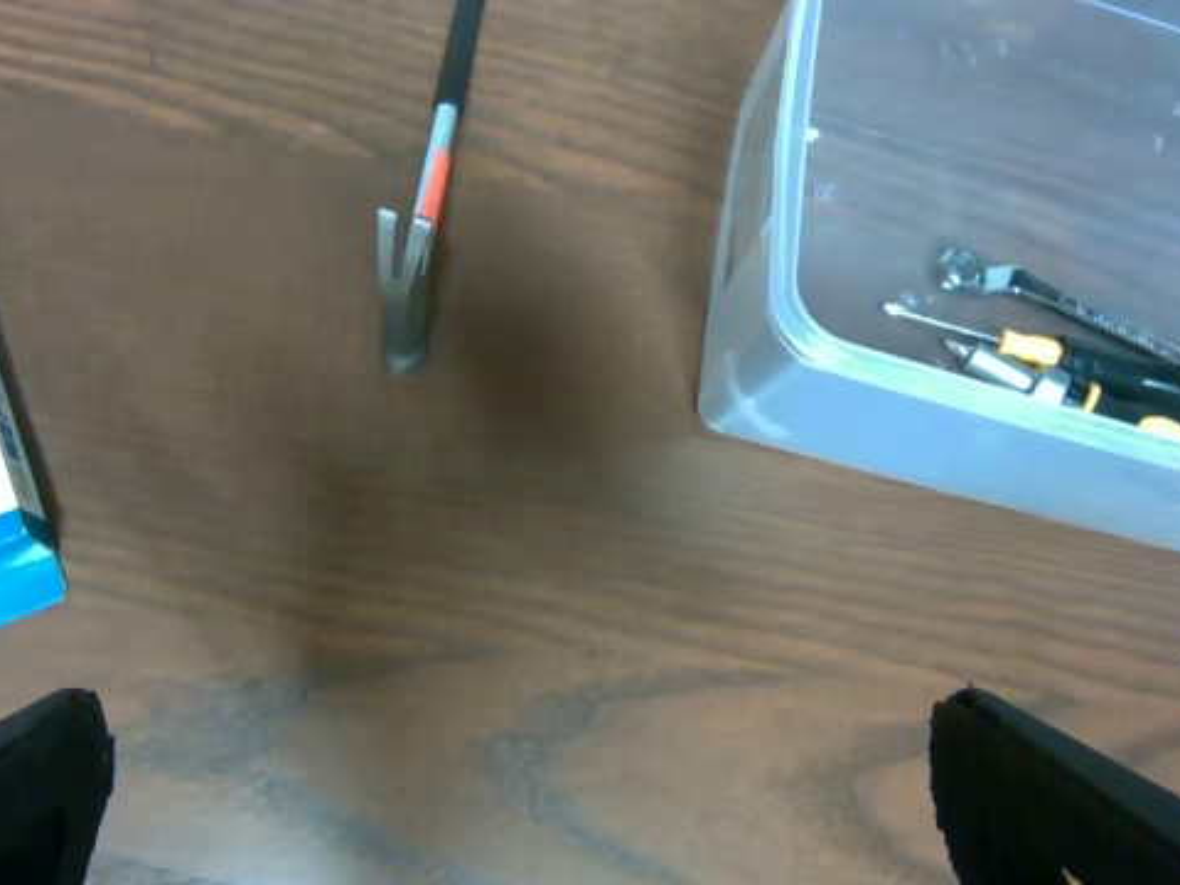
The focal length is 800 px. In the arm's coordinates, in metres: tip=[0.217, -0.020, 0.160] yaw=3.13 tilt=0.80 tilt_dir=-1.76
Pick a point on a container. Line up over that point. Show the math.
Container: pixel (1087, 138)
Where the gripper would land: (445, 718)
Offset right in the image ≈ 0.291 m
Offset up in the image ≈ 0.265 m
Image right, in the arm's axes = (cos(yaw), sin(yaw)) = (cos(3.13), sin(3.13)) = (-1.000, 0.012)
Image up, in the arm's axes = (-sin(yaw), cos(yaw)) = (-0.012, -1.000)
Move = offset right × image right + offset up × image up = 0.291 × (-1.000, 0.012) + 0.265 × (-0.012, -1.000) = (-0.294, -0.262) m
Goal = tip + move = (0.217, -0.020) + (-0.294, -0.262) = (-0.077, -0.282) m
Length of the move = √((-0.294)² + (-0.262)²) = 0.394 m
Already lined up (within 0.02 m)? 0.394 ≥ 0.02, so no
